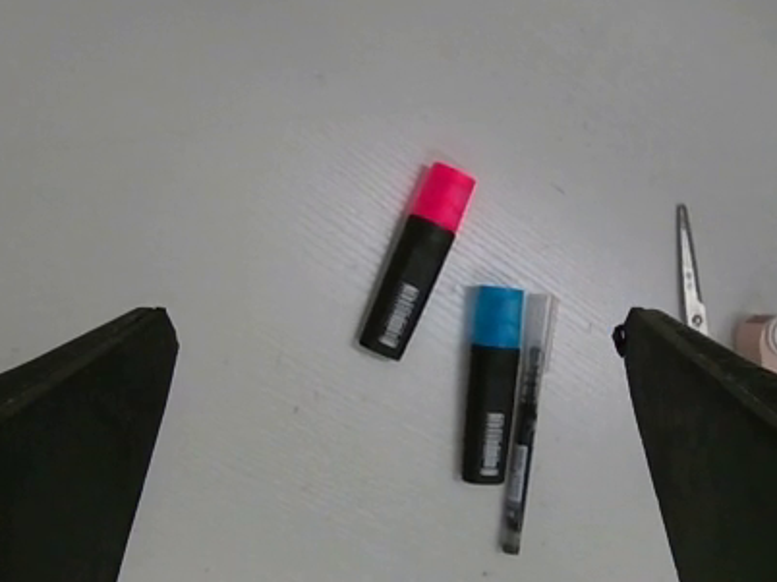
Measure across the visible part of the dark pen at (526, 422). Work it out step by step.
True size ~ 14.0 cm
Edge pixels: (510, 554), (542, 295)
Apparent size = sqrt((542 - 510)**2 + (554 - 295)**2) = 261 px
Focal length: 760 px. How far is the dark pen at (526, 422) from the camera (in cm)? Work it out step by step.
Depth = focal length * true size / apparent size = 760 * 14.0 / 261 = 40.8 cm
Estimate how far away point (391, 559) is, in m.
0.39
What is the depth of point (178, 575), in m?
0.35
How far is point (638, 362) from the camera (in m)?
0.14
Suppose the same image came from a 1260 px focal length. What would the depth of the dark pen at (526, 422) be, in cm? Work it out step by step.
Depth = focal length * true size / apparent size = 1260 * 14.0 / 261 = 67.6 cm
